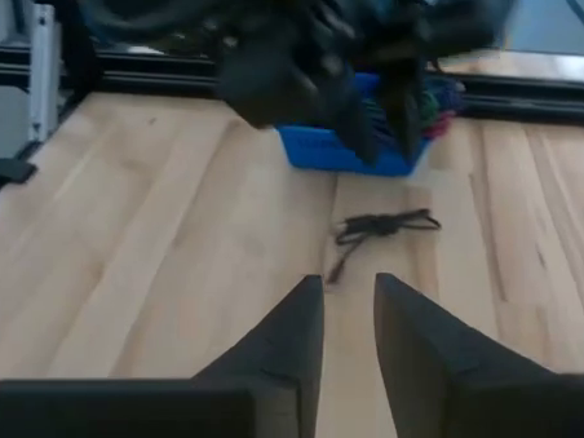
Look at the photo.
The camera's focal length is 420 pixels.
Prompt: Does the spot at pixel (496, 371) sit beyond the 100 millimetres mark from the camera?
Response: No

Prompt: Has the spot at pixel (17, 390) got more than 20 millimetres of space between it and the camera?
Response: Yes

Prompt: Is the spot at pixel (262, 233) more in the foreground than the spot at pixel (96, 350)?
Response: No

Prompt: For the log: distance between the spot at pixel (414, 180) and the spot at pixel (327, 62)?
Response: 260 millimetres

